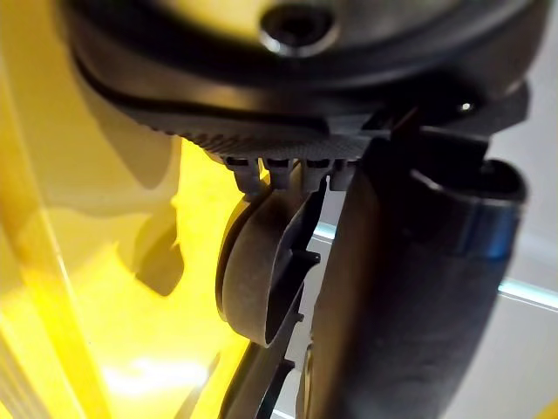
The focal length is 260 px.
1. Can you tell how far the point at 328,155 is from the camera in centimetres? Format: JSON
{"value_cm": 7.5}
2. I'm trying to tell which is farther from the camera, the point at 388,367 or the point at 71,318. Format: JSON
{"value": "point at 71,318"}
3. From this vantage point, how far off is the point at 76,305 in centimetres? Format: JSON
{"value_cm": 8.1}
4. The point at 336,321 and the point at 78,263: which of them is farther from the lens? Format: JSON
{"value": "point at 78,263"}
